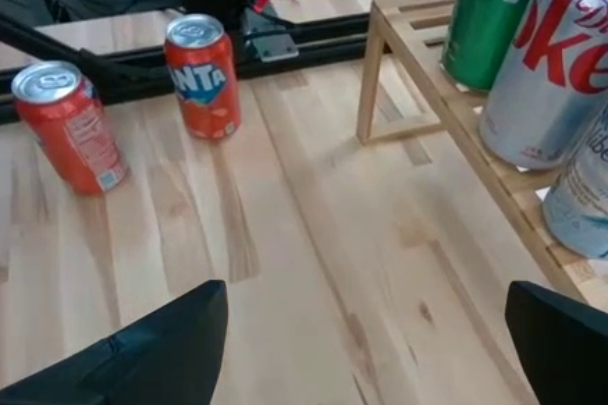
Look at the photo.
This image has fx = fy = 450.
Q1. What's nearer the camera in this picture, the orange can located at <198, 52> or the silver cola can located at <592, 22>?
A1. The silver cola can.

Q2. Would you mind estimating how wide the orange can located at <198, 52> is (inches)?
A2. 2.4 in.

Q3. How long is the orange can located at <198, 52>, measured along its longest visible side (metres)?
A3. 0.124 m.

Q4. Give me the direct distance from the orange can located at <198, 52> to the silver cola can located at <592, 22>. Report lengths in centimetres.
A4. 33.5 cm.

